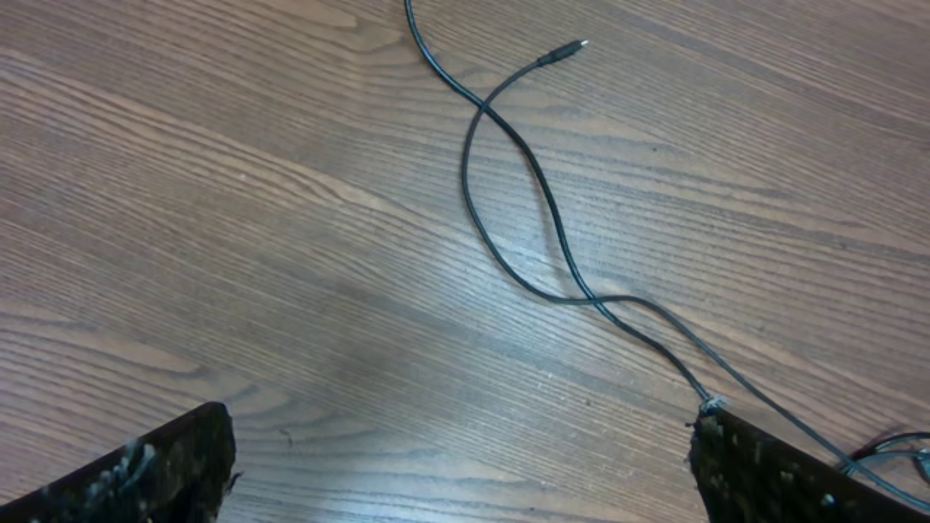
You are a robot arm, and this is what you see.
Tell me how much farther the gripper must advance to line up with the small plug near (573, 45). 34.0 cm ahead.
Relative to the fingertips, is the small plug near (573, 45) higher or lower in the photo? The small plug near (573, 45) is higher in the photo.
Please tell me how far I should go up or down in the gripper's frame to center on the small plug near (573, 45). Move the gripper 6.2 cm up.
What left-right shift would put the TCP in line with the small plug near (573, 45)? It's 8.4 cm right.
